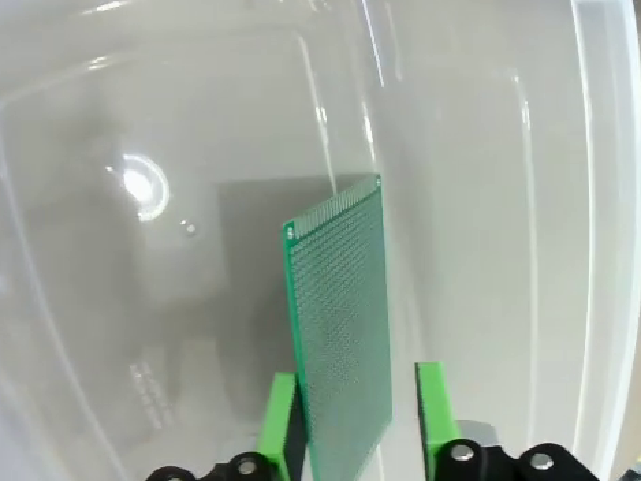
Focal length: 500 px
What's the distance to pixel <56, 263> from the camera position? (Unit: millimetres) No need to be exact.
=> 152 mm
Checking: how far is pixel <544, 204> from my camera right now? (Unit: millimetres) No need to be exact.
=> 255 mm
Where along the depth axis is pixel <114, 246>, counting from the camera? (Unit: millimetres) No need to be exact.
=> 160 mm
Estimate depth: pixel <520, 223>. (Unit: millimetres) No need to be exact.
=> 248 mm
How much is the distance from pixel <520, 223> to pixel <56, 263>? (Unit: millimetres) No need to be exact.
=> 218 mm
